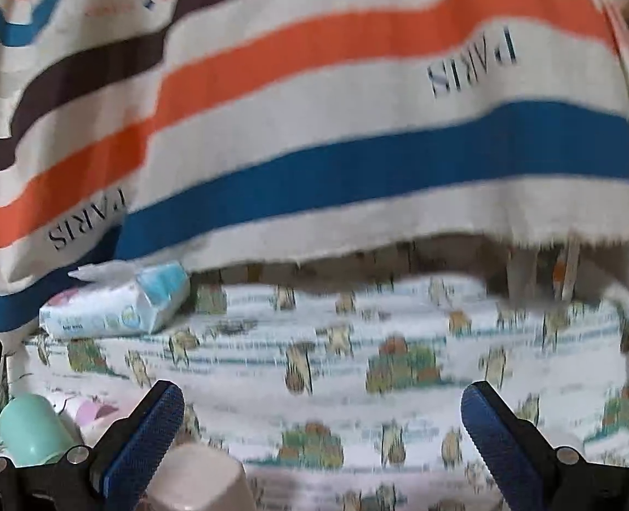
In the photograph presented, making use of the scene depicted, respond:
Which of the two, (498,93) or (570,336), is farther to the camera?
(570,336)

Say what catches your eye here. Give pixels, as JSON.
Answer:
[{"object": "mint cup", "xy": [32, 428]}]

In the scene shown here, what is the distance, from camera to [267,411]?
13.00 inches

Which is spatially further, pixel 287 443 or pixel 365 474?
pixel 287 443

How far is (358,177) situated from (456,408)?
10.15 inches

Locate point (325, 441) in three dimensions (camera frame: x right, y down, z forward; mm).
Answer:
(11, 202, 327)

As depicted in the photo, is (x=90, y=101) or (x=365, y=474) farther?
(x=90, y=101)

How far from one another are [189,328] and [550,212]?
37.5cm

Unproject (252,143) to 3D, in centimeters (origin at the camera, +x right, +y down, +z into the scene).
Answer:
(-6.6, -12.2, 34.5)

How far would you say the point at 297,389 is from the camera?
319 millimetres

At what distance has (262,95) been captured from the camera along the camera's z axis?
32.6 cm

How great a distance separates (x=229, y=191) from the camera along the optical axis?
14.66 inches

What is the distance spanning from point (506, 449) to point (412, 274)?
0.353 metres

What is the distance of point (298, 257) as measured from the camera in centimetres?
34.7

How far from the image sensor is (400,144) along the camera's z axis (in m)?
0.313

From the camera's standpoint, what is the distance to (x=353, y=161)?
31.6 centimetres

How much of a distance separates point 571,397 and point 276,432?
34.5 centimetres

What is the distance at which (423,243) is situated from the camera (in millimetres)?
448
